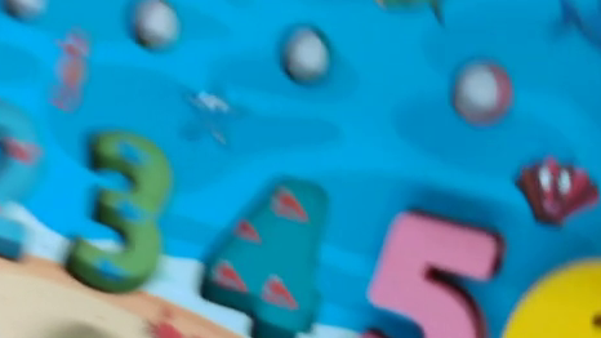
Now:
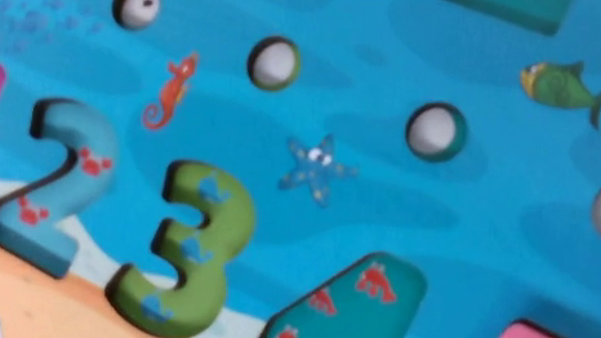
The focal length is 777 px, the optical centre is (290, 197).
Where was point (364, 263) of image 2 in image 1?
[276, 192]
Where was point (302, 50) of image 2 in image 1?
[174, 4]
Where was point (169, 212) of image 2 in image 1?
[98, 181]
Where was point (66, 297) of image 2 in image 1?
[29, 276]
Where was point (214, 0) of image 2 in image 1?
out of view
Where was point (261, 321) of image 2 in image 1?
[197, 261]
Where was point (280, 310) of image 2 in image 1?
[212, 247]
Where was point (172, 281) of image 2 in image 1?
[115, 243]
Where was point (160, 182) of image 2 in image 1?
[83, 156]
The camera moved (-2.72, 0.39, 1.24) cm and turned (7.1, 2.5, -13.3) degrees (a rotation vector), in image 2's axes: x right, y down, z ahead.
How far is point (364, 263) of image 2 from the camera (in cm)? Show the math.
In image 1: (276, 192)
Lens distortion: small
Without the rotation = (276, 192) rotated by (-7.1, -2.5, 13.3) degrees = (232, 281)
Parallax in x = 232 - 364 = -132 px
Pixels from centre = 232 - 290 = -58 px
Depth = (focal length * move right - pixels from centre * move ahead) / parallax = (777 * (-2.72) - (-58) * 1.24) / (-132) = (-2113.44 - (-71.92)) / (-132) = -2041.52 / (-132) = 15.5 cm
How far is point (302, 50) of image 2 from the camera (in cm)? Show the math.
In image 1: (174, 4)
Lens distortion: small
Without the rotation = (174, 4) rotated by (-7.1, -2.5, 13.3) degrees = (178, 77)
Parallax in x = 178 - 302 = -124 px
Pixels from centre = 178 - 290 = -112 px
Depth = (focal length * move right - pixels from centre * move ahead) / parallax = (777 * (-2.72) - (-112) * 1.24) / (-124) = (-2113.44 - (-138.88)) / (-124) = -1974.56 / (-124) = 15.9 cm
